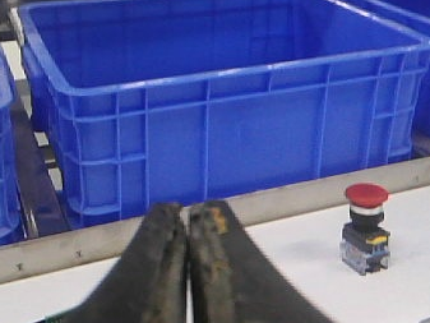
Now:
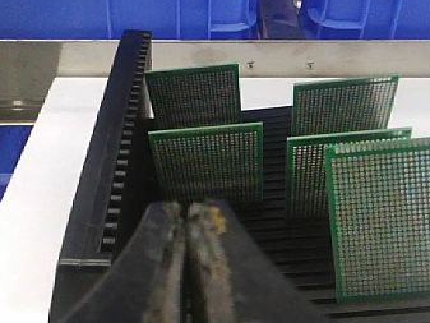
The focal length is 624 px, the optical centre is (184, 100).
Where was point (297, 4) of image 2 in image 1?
[58, 193]
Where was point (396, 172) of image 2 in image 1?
out of view
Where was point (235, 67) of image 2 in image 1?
out of view
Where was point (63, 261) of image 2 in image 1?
out of view
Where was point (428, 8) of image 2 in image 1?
[172, 181]
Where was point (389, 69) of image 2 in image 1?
hidden
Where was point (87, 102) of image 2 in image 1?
out of view
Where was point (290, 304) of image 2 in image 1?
on the gripper
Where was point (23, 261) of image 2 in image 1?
out of view
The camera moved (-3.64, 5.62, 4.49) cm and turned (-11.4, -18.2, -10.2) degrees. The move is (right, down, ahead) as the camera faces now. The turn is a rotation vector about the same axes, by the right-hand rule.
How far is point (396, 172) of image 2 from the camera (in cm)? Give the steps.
In image 1: out of view, so can't triangulate
Estimated depth ~ 29.5 cm
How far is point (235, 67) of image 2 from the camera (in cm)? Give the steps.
In image 1: out of view, so can't triangulate
Estimated depth ~ 39.4 cm
